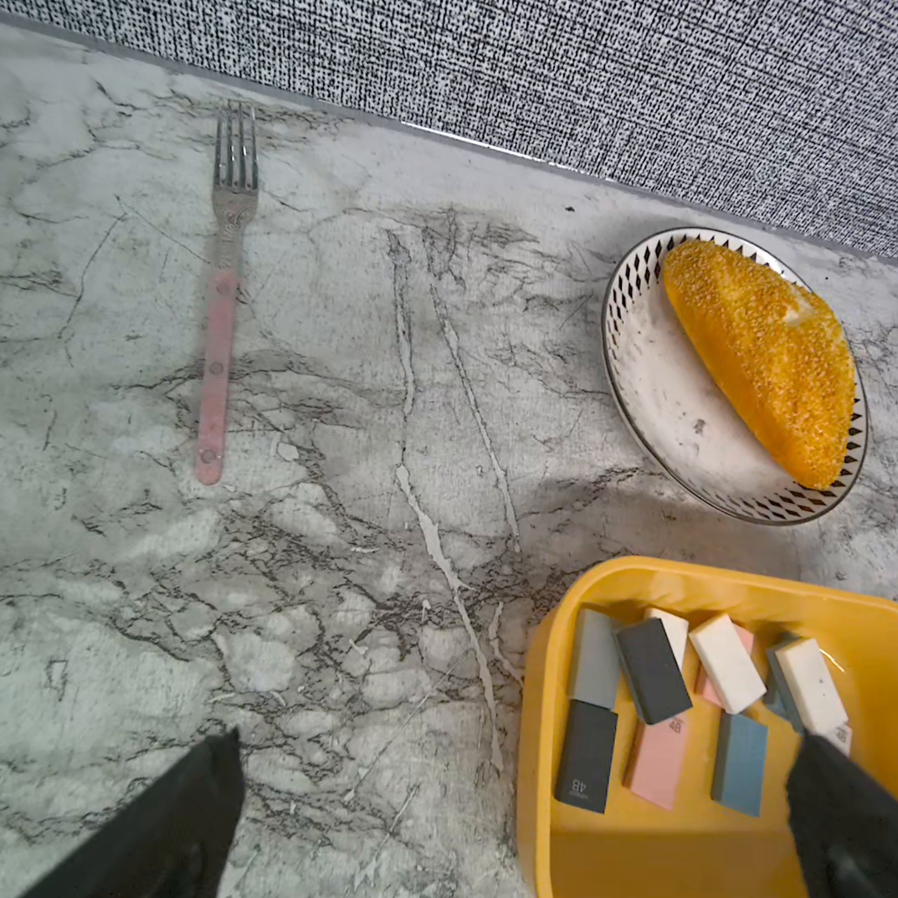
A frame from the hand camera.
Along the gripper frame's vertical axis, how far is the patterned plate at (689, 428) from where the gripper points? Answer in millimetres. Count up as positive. -70
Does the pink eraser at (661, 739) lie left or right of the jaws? right
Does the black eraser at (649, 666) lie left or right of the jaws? right
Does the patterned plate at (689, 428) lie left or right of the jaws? right
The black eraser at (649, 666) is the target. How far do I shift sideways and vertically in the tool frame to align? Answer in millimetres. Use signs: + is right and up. (74, -133)
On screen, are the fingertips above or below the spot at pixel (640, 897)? above
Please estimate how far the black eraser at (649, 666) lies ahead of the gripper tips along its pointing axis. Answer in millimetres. 142
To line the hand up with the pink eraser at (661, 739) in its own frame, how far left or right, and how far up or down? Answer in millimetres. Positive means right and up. (82, -171)
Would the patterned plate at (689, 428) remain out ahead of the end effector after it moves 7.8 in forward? yes
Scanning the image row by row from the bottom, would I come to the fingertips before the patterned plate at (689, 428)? yes
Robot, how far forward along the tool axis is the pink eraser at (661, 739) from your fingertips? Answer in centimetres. 13.3
